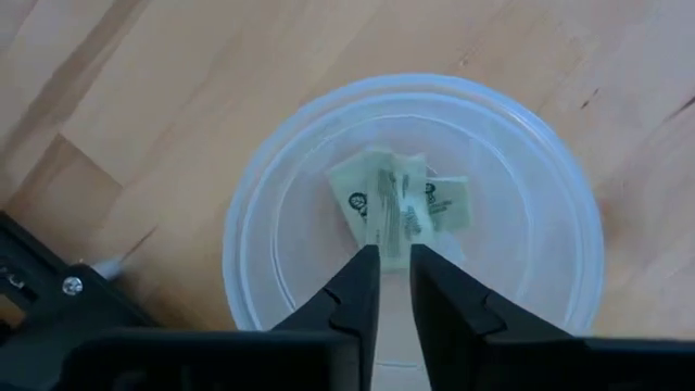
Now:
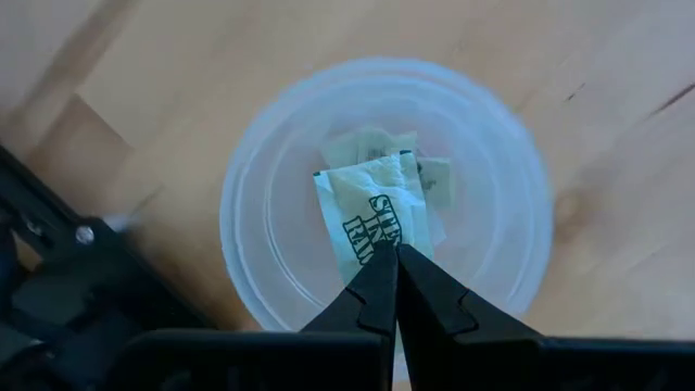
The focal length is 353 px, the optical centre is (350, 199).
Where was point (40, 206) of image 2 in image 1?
[23, 256]
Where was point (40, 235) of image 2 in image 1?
[22, 288]
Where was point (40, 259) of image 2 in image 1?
[24, 315]
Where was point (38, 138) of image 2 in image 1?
[20, 182]
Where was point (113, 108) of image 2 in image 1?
[100, 145]
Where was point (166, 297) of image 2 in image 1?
hidden
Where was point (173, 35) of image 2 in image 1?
[162, 65]
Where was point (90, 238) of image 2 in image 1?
[79, 289]
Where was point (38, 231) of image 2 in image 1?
[20, 284]
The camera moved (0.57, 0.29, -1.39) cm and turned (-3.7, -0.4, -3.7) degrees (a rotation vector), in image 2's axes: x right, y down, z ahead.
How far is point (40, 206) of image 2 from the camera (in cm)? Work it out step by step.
In image 1: (23, 256)
Lens distortion: small
Without the rotation = (23, 256) rotated by (3.7, 0.4, 3.7) degrees = (27, 212)
Disparity in x = 27 - 40 = -13 px
Pixels from centre = 27 - 350 = -323 px
Depth = (focal length * move right - pixels from centre * move ahead) / disparity = (353 * 0.57 - (-323) * (-1.39)) / (-13) = (201.21 - 448.97) / (-13) = -247.76 / (-13) = 19.1 cm
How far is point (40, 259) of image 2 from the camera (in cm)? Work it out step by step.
In image 1: (24, 315)
Lens distortion: small
Without the rotation = (24, 315) rotated by (3.7, 0.4, 3.7) degrees = (28, 269)
Disparity in x = 28 - 40 = -12 px
Pixels from centre = 28 - 350 = -322 px
Depth = (focal length * move right - pixels from centre * move ahead) / disparity = (353 * 0.57 - (-322) * (-1.39)) / (-12) = (201.21 - 447.58) / (-12) = -246.37 / (-12) = 20.5 cm
